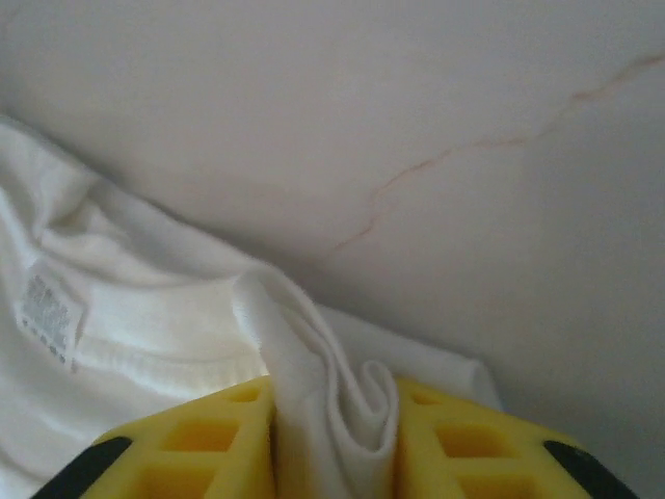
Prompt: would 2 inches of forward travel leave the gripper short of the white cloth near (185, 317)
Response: No.

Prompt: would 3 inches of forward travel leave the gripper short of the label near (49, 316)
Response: No.

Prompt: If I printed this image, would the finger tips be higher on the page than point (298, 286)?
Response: No.

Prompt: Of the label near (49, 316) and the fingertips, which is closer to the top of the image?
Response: The label near (49, 316).

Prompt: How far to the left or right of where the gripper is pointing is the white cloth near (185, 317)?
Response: Left by 4.1 centimetres.

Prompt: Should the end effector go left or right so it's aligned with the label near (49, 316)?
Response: Left.

